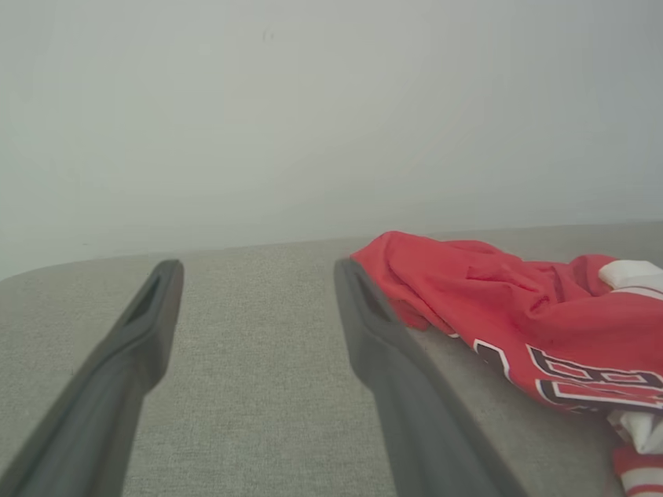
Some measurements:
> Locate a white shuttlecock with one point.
I can't spot any white shuttlecock.
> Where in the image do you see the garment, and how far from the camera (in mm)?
(565, 341), 264 mm
